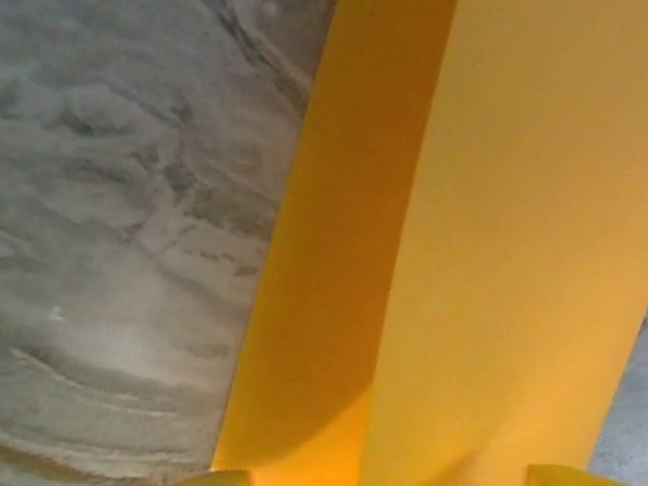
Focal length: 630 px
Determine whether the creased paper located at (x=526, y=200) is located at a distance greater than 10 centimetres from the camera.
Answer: no
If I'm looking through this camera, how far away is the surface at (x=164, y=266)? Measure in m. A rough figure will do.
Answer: Maybe 0.08 metres.
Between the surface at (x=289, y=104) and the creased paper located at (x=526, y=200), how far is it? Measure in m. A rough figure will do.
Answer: ~0.04 metres
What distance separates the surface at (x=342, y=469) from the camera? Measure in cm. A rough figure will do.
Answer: The camera is 8 centimetres from the surface at (x=342, y=469).
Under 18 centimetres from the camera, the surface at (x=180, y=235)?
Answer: yes
